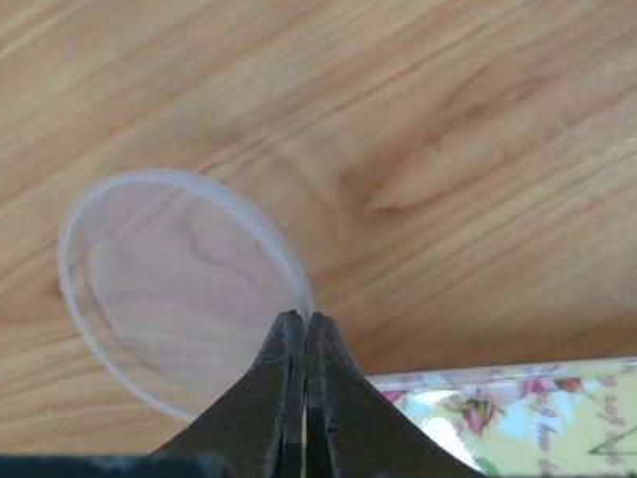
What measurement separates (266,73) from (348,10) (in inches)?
0.91

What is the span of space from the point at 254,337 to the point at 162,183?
0.144 feet

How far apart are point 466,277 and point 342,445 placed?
0.088 m

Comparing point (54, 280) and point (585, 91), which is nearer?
point (585, 91)

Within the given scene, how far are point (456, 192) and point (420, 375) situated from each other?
0.145 ft

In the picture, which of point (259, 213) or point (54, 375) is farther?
point (54, 375)

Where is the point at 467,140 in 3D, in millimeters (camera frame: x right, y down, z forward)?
(33, -22, 152)

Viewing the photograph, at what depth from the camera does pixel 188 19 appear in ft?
0.511

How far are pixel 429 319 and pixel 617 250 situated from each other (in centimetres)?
4.5

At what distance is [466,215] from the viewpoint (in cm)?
15.7

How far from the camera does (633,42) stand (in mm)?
142

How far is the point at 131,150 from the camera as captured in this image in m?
0.166

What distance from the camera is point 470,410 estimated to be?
6.49 inches

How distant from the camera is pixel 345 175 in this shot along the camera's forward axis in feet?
0.521

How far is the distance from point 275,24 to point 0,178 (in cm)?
8.1

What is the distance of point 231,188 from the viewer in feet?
0.537

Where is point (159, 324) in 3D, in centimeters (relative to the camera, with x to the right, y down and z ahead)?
(-4.1, 2.2, 17.5)

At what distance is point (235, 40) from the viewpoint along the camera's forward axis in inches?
6.10

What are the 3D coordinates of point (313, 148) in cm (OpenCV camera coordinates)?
(-0.1, -2.1, 15.8)

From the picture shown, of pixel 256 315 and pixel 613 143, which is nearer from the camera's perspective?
pixel 613 143

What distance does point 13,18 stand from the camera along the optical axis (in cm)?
16.2
